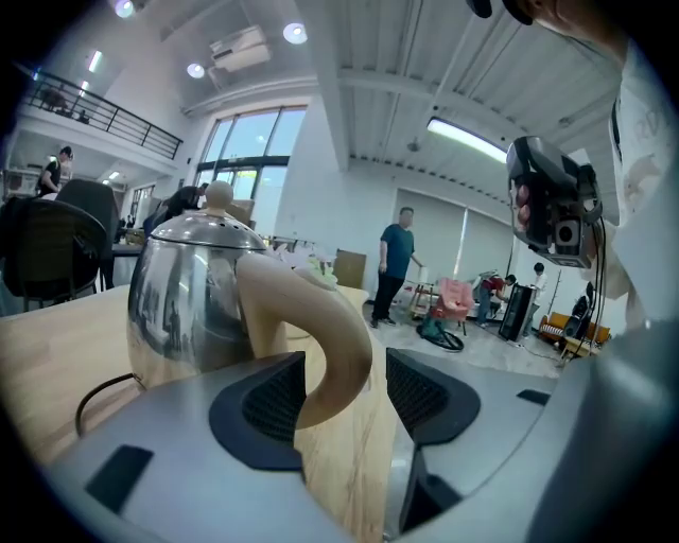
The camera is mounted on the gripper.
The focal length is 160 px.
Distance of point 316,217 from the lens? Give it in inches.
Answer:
~127.6 in.
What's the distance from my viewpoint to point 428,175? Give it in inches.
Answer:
~114.1 in.
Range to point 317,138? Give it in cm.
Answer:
~293.6 cm.
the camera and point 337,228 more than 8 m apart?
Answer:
No.
